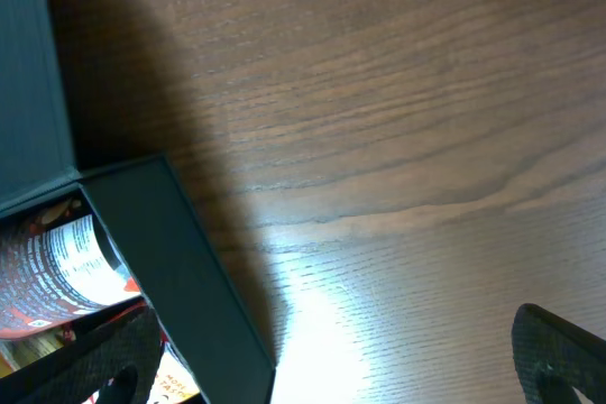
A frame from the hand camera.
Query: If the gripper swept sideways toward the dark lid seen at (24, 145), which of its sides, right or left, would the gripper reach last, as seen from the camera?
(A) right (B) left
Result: B
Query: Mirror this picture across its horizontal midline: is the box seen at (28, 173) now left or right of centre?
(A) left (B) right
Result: A
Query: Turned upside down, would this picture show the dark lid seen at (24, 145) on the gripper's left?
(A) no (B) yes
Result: A
